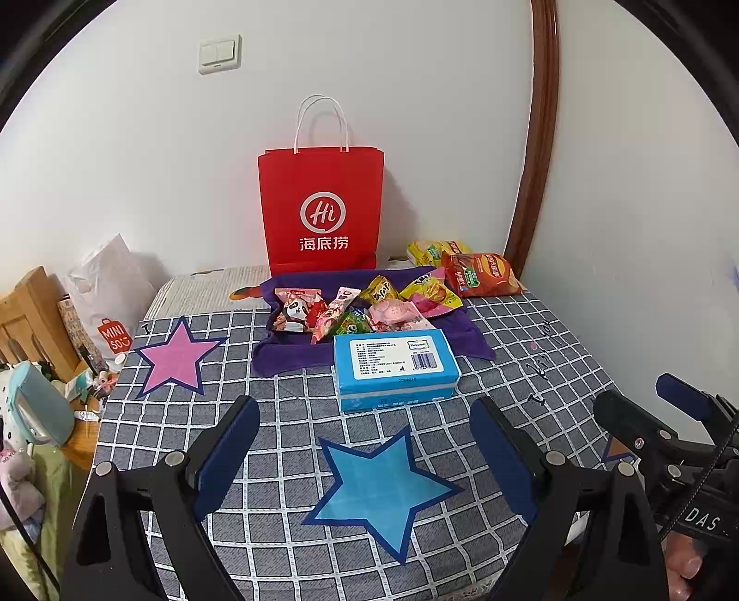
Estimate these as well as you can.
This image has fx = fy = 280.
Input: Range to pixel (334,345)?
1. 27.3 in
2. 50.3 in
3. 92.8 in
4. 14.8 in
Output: 4
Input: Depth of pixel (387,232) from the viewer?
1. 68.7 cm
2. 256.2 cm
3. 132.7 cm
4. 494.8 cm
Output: 1
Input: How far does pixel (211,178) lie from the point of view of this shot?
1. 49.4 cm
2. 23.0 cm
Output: 1
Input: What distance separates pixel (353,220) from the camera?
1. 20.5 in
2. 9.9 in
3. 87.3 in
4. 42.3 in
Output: 1
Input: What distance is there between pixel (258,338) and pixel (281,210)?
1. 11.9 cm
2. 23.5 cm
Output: 2
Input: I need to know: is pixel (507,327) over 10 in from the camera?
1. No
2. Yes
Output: 2
